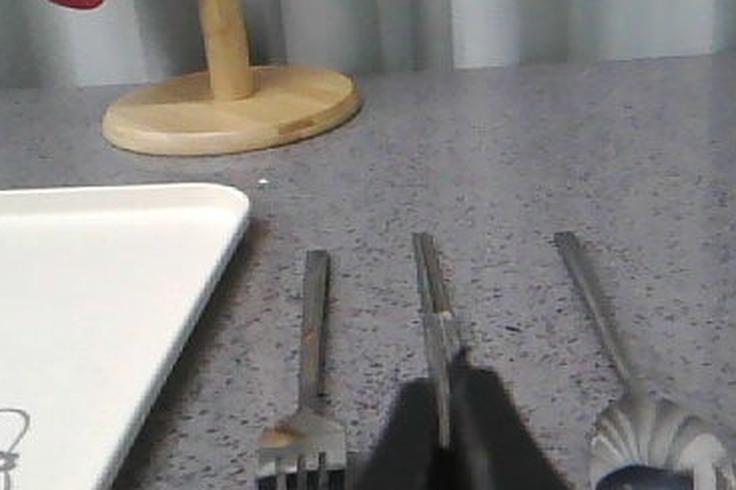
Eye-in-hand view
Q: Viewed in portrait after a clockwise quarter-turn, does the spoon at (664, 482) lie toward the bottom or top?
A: bottom
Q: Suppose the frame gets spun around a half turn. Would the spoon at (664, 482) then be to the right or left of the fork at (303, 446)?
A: left
